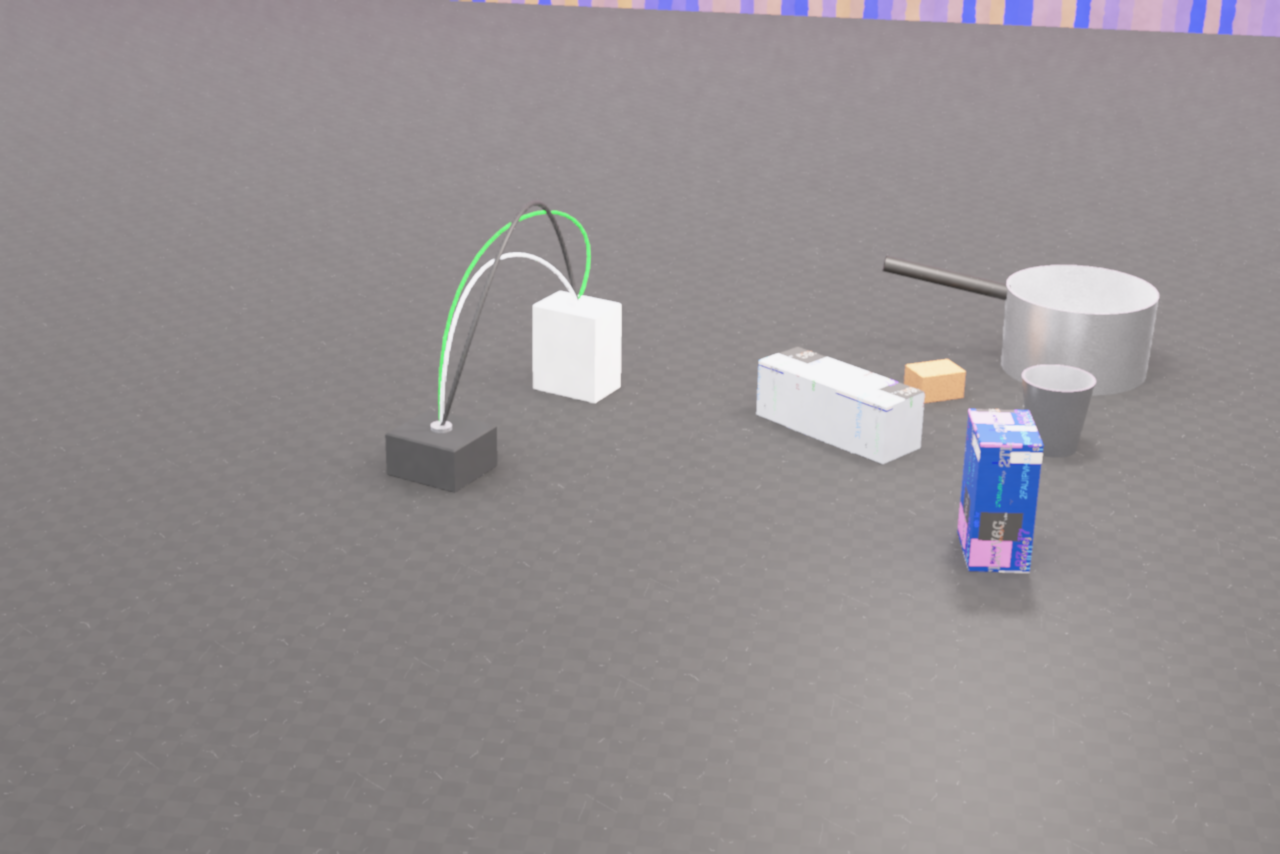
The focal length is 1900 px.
Check which of the surface at (x=795, y=423) and the surface at (x=658, y=210) is farther from the camera.
surface at (x=658, y=210)
How much distance separates the camera from the box at (x=936, y=380) in metres? Leave out the unit.
2.47
Tell me how far into the scene the pot at (x=1063, y=331) sits, measured from the camera. Measure in metres. Leave out the unit.
2.48
